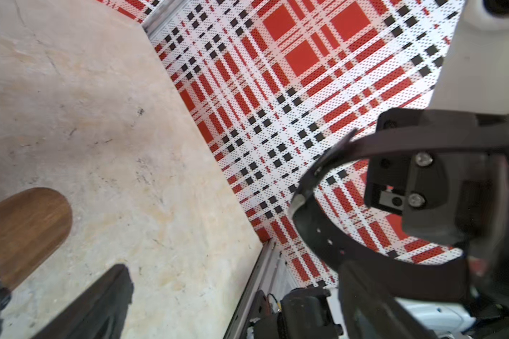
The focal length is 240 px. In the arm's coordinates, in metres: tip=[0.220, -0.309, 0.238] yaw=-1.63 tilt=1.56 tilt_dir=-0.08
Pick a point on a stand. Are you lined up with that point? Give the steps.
Stand: pixel (13, 231)
Where the gripper would land if lowered vertically: below the picture
Error right in the picture: about -0.062 m
Error up in the picture: about 0.056 m
Picture right, in the arm's axes = (cos(yaw), sin(yaw)) = (cos(-1.63), sin(-1.63)) = (-0.059, -0.998)
Picture up, in the arm's axes = (-sin(yaw), cos(yaw)) = (0.998, -0.059)
Move = error right * picture right + error up * picture up = -0.062 * (-0.059, -0.998) + 0.056 * (0.998, -0.059) = (0.060, 0.059) m
Target = tip + move = (0.220, -0.309) + (0.060, 0.059) = (0.280, -0.250) m
Length of the move = sqrt(0.060^2 + 0.059^2) = 0.084 m
Lined up (within 0.02 m)? 0.084 >= 0.02, so no
